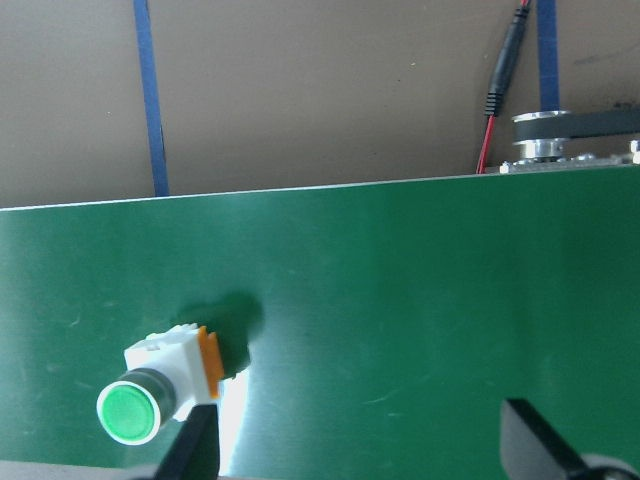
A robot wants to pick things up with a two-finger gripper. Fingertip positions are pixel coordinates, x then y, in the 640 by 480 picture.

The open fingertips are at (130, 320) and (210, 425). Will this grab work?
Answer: Yes

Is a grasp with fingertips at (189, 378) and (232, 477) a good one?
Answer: No

